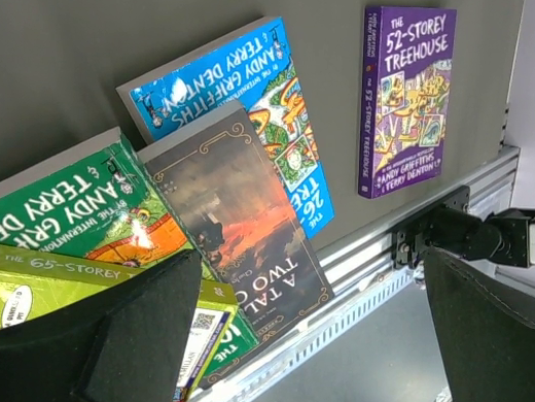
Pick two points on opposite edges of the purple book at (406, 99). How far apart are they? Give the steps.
Real size ≈ 19.3 cm
Edge pixels: (403, 186), (410, 7)
Size in the image = √((410 − 403)² + (186 − 7)²) = 179 px
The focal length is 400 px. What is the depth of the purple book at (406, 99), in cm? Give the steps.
Distance = focal length × real size ÷ size in the image = 400 × 19.3 ÷ 179 = 43.1 cm
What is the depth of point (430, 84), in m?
0.460
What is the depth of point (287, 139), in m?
0.337
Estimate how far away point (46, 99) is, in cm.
23.0
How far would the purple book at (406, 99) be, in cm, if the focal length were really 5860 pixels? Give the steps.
Distance = focal length × real size ÷ size in the image = 5860 × 19.3 ÷ 179 = 631.8 cm
